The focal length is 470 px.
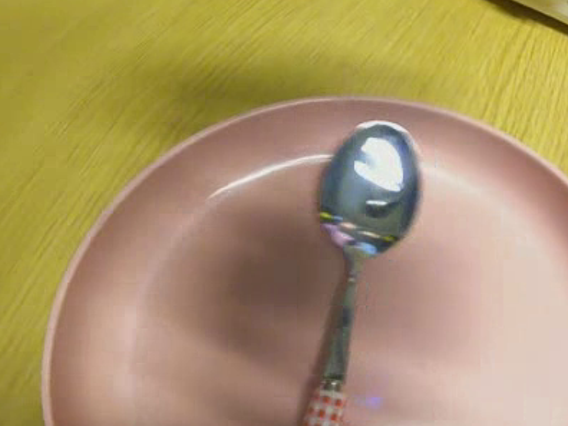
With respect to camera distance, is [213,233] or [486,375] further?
[213,233]

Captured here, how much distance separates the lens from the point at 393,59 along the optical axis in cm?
22.7

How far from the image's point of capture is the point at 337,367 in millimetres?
142

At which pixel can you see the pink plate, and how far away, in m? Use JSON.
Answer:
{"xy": [182, 329], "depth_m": 0.155}

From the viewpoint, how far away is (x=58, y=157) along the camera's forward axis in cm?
20.9

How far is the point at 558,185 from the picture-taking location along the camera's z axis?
155 mm

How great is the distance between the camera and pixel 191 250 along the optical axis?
0.550ft

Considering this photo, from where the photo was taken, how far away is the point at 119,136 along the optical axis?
0.211 m

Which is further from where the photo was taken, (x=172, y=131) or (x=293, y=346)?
(x=172, y=131)

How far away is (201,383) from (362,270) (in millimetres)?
71

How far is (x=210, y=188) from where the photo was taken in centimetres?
17.2

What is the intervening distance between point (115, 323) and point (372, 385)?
0.090m

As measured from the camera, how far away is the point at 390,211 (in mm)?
167

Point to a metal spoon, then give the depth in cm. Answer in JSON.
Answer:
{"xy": [357, 228], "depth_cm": 16.6}

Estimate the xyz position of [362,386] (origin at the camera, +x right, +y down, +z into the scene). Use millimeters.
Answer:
(25, 64, 141)

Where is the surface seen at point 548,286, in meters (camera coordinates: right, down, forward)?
(0.098, 0.028, 0.153)

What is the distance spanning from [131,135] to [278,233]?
0.313ft

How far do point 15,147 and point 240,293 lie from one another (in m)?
0.157

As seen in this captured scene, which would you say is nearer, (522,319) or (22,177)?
(522,319)

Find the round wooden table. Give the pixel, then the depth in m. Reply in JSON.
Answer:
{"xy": [68, 71], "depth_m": 0.246}
